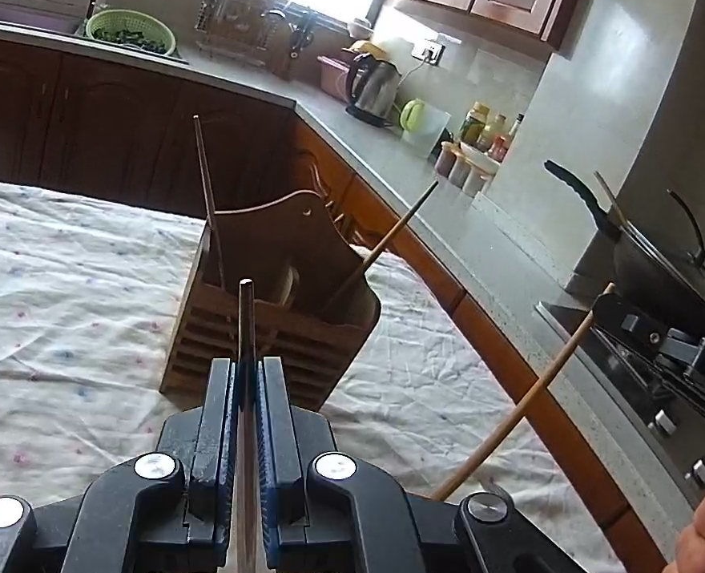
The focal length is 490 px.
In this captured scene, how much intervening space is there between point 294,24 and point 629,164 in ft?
4.35

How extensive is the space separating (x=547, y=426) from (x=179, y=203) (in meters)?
1.28

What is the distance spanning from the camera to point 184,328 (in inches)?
14.19

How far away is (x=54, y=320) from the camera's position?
38.6cm

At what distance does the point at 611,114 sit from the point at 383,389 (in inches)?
32.39

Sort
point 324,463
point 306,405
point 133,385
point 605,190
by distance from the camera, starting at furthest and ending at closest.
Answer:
1. point 605,190
2. point 306,405
3. point 133,385
4. point 324,463

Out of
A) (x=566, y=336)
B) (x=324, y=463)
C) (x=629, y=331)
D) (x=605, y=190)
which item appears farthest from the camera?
(x=605, y=190)

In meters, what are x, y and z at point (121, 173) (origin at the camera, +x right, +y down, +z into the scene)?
(-0.697, -0.344, 1.362)

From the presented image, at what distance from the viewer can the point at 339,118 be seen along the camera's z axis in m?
1.49

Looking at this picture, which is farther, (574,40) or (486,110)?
(486,110)

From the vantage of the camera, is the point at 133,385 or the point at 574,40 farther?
the point at 574,40

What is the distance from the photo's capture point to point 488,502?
0.236ft

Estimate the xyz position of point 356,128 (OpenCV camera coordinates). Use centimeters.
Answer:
(2.2, -47.8, 146.5)

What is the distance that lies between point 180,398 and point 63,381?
0.330 ft

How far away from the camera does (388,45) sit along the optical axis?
6.689 ft

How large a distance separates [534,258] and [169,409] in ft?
3.05

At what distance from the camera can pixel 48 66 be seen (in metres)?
1.07

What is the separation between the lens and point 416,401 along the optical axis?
0.55 m

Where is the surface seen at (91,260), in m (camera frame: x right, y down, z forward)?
(-0.278, -0.025, 0.478)

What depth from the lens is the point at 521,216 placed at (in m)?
1.14

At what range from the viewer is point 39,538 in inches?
2.18

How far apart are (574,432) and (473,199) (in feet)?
2.52
